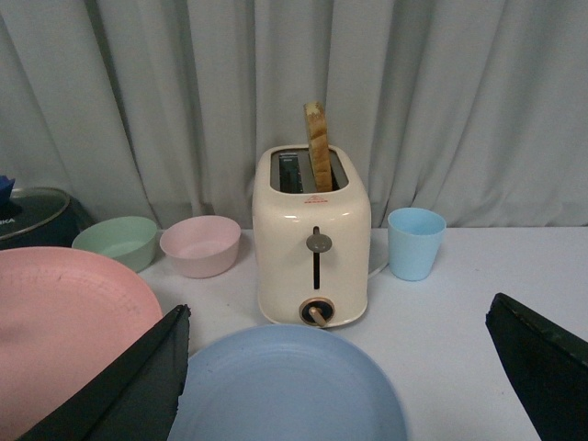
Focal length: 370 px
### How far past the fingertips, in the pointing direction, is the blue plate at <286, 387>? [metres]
0.157 m

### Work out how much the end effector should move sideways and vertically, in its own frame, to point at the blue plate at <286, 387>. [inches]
left 0.7 in, down 9.9 in

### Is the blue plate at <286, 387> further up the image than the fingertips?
no

